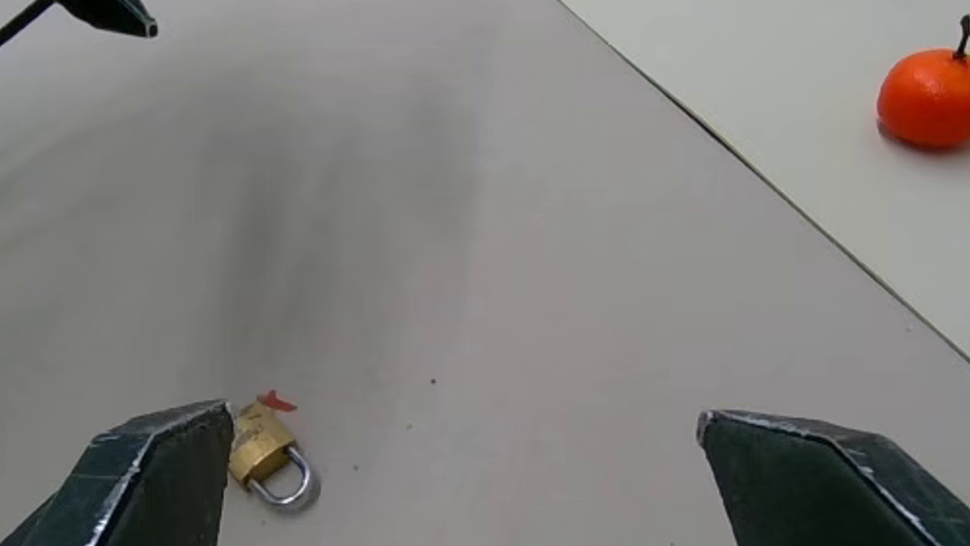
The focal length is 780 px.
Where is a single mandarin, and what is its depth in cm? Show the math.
Pixel: (937, 92)
Opposite edges: (938, 49), (938, 150)
Size in the image = 150 − 49 = 101 px
Actual size ≈ 4.0 cm
Distance = focal length × actual size ÷ size in the image = 780 × 4.0 ÷ 101 = 30.9 cm
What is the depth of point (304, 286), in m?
0.296
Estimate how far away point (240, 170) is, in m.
0.335
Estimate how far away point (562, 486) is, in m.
0.239
